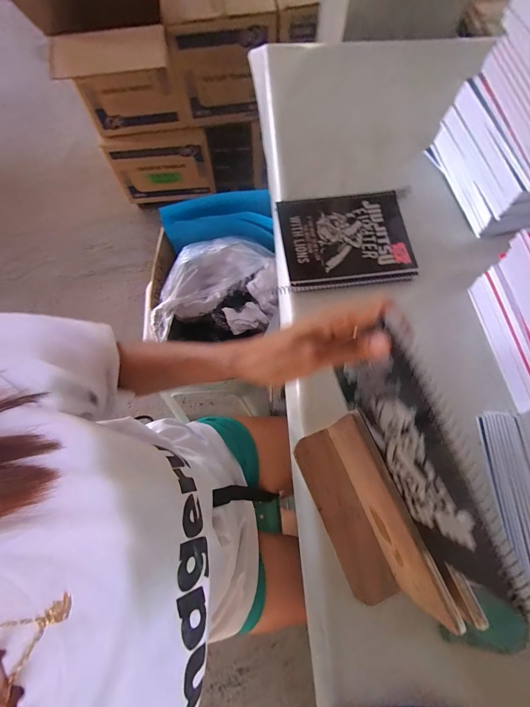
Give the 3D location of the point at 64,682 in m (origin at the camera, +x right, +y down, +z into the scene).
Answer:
(-0.099, 0.163, 0.144)

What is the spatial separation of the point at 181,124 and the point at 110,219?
537 mm

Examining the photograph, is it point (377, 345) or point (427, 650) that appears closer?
point (377, 345)

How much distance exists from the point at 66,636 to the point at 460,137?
2.297 ft

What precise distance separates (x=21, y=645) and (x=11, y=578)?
0.029 metres

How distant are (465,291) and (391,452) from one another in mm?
333

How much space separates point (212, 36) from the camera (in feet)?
2.962

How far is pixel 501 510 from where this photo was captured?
14.22 inches

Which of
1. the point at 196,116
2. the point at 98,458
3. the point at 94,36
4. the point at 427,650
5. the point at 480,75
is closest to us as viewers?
the point at 98,458

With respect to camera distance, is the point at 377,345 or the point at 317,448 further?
the point at 317,448

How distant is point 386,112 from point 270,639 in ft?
4.635

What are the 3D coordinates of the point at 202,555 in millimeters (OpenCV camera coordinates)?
(-59, 190, 279)

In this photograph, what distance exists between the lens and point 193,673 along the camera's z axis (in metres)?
0.232

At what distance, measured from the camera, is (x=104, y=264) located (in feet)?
4.516

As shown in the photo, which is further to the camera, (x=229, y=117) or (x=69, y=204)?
(x=69, y=204)

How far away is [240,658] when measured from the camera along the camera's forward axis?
922 mm

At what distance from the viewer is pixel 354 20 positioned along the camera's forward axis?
0.676m

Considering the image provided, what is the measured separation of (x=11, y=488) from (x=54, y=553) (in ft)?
0.142

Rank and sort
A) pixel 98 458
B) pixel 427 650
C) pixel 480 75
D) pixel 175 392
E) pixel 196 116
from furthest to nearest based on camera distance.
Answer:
pixel 196 116
pixel 175 392
pixel 480 75
pixel 427 650
pixel 98 458

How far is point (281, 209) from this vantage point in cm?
51.1

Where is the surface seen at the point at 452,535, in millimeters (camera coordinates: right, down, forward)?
(138, 135, 222)

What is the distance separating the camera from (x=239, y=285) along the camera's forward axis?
2.014ft

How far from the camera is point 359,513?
356 millimetres
